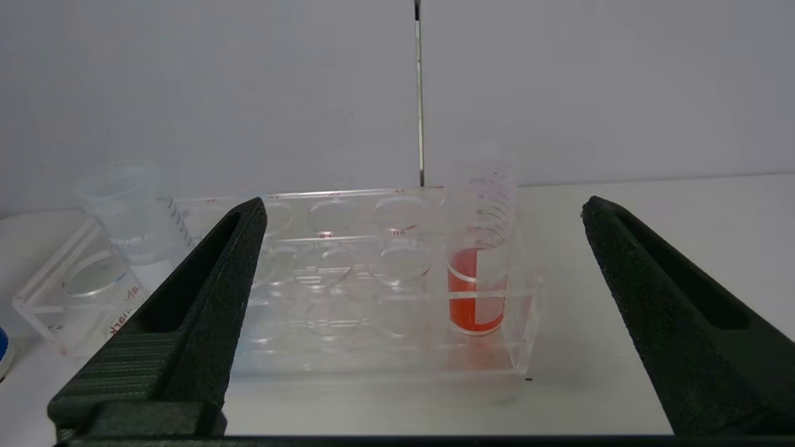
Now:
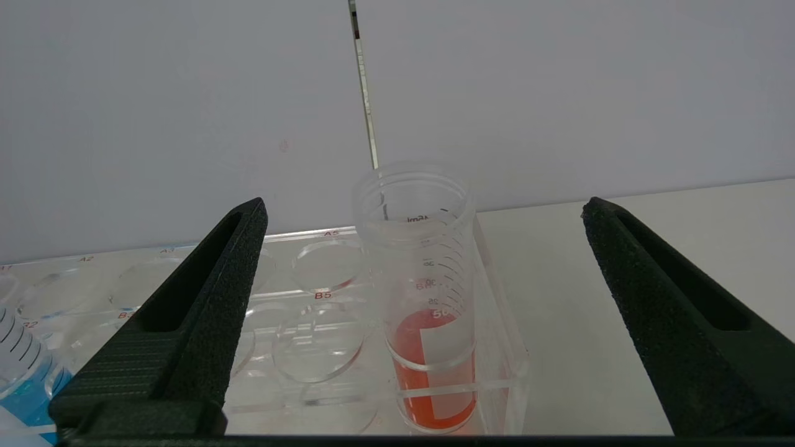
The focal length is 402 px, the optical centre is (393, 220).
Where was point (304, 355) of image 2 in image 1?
[385, 277]
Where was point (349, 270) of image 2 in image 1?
[416, 219]
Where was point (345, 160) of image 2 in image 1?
[415, 128]
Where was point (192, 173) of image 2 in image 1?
[289, 133]
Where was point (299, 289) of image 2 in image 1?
[377, 230]
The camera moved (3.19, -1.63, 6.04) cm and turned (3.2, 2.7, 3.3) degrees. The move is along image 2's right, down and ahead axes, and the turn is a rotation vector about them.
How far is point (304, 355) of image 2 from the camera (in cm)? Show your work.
Match in image 1: (385, 277)
Lens distortion: small
Corrected for the turn = (385, 277) rotated by (-3.2, -2.7, -3.3) degrees = (370, 301)
Disparity in x = 370 - 304 = 66 px
Pixels from centre = 370 - 393 = -23 px
Depth = (focal length * move right - pixels from centre * move ahead) / disparity = (402 * 3.19 - (-23) * 6.04) / 66 = (1282.38 - (-138.92)) / 66 = 1421.3 / 66 = 21.5 cm
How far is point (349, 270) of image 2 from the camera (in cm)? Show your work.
Match in image 1: (416, 219)
Lens distortion: small
Corrected for the turn = (416, 219) rotated by (-3.2, -2.7, -3.3) degrees = (398, 241)
Disparity in x = 398 - 349 = 49 px
Pixels from centre = 398 - 393 = 5 px
Depth = (focal length * move right - pixels from centre * move ahead) / disparity = (402 * 3.19 - 5 * 6.04) / 49 = (1282.38 - 30.2) / 49 = 1252.18 / 49 = 25.6 cm
